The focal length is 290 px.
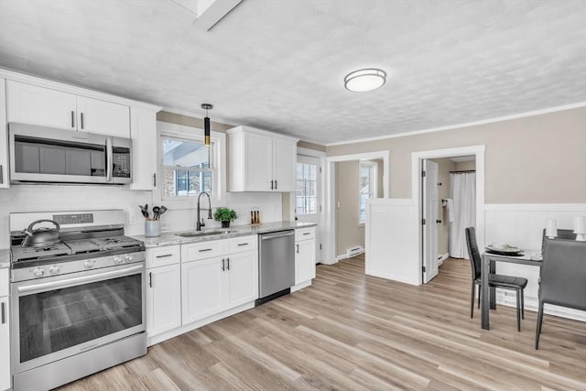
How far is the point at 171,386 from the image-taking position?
2.09 meters

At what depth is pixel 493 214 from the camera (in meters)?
3.76

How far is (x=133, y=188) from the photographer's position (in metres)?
2.87

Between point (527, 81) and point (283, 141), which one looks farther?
point (283, 141)

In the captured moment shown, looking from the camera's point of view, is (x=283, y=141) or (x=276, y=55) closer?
(x=276, y=55)

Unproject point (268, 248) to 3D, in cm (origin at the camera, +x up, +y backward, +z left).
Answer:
(-66, -361, 30)

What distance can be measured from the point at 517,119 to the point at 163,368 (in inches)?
182

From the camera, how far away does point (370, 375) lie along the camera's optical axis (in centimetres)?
221

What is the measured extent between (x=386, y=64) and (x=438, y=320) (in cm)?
267

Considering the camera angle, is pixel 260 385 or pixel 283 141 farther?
pixel 283 141

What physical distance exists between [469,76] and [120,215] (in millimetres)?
3478

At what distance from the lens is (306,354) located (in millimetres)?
2498

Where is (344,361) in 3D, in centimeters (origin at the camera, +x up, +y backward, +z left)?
(-137, -240, -43)

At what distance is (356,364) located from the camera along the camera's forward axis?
2.35m

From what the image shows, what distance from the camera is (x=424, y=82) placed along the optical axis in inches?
103

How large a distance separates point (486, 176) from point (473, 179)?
2.48 m

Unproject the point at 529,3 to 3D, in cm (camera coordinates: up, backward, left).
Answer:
(101, -152, -124)

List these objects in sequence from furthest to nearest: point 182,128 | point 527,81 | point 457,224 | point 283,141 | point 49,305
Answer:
1. point 457,224
2. point 283,141
3. point 182,128
4. point 527,81
5. point 49,305

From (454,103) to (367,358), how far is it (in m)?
2.74

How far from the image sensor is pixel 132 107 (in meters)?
2.79

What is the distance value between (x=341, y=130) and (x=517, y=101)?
213cm

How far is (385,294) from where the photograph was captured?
13.0 feet

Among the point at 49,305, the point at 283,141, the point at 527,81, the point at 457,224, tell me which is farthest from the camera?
the point at 457,224
